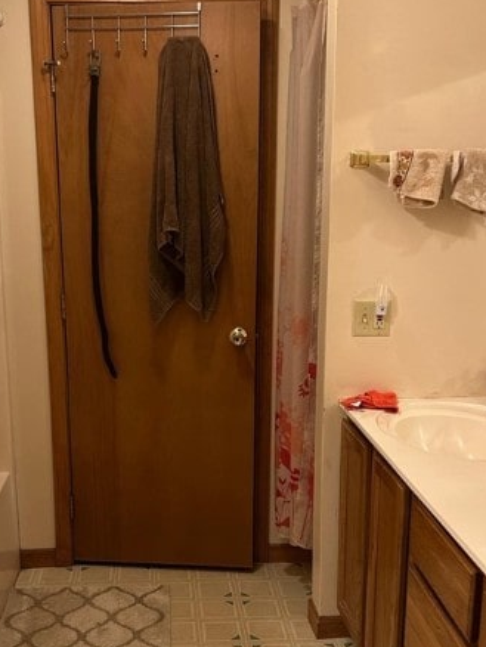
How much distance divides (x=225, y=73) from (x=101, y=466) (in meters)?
1.58

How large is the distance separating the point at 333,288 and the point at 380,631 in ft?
3.40

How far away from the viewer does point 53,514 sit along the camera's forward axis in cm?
322

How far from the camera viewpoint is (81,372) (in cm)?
312

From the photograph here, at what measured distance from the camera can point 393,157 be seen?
242 cm

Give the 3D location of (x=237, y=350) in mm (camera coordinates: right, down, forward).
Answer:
(-24, 109, 3104)

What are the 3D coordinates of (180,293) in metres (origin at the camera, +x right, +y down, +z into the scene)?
(-0.24, -0.11, 3.05)

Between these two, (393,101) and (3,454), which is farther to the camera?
(3,454)

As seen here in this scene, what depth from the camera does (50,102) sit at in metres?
2.96

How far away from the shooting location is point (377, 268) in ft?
8.38

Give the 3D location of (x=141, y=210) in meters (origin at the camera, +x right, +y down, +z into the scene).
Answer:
(-0.39, -0.42, 3.02)

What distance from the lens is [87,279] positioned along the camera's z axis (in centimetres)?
306

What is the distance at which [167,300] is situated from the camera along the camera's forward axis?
119 inches

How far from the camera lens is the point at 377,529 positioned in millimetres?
2206

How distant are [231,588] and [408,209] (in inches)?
63.7

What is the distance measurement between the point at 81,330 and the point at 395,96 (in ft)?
4.69

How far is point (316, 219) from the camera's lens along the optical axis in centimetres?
285

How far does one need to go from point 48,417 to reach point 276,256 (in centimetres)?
112

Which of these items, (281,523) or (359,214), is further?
(281,523)

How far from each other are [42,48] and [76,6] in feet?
0.62
